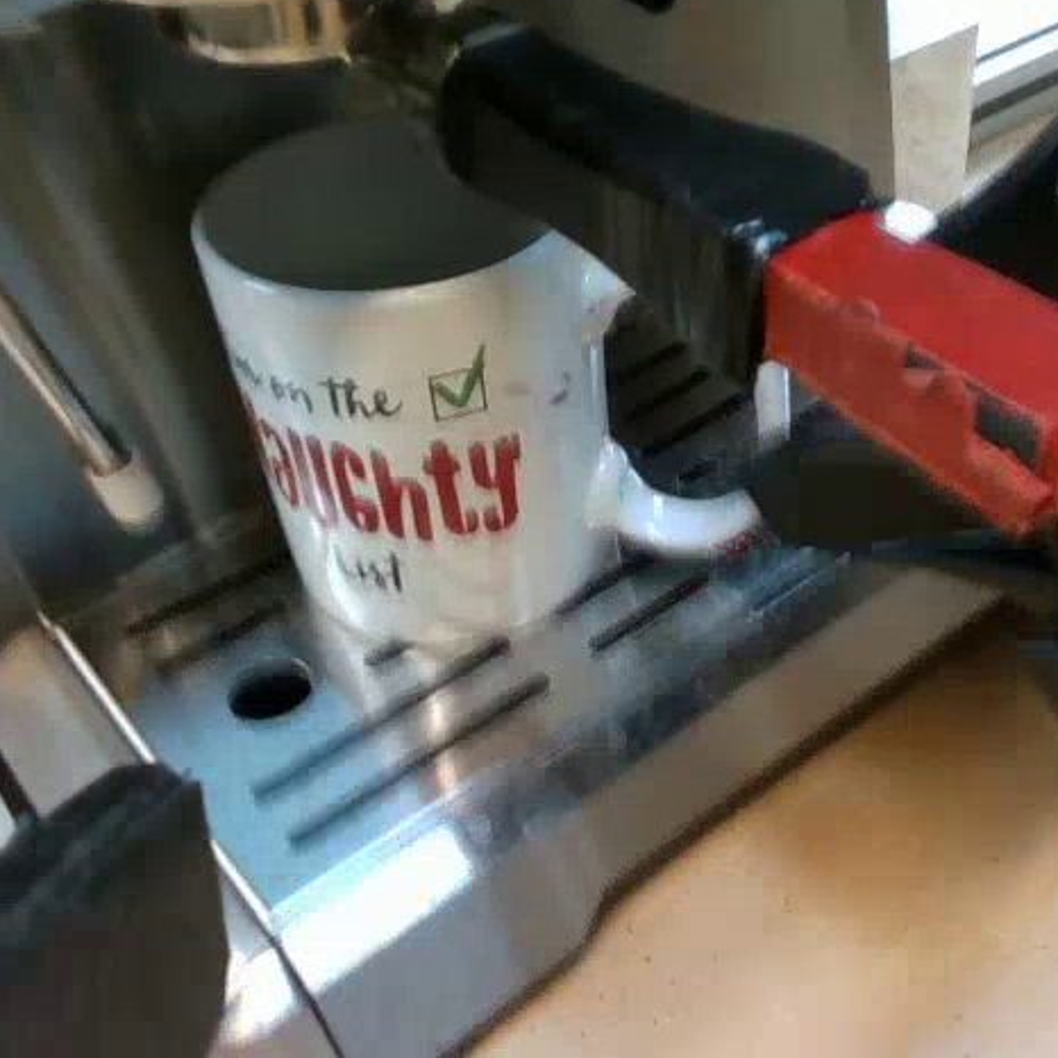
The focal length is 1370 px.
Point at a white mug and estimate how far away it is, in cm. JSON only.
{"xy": [414, 423], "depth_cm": 27.6}
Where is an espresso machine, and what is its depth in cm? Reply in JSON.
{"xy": [96, 241], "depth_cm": 29.5}
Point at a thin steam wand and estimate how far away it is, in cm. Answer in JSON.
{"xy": [39, 378], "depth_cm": 29.5}
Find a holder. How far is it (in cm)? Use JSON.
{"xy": [618, 162], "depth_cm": 18.7}
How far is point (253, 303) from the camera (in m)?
0.27
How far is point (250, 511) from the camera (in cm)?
35.4
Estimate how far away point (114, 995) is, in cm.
10.1
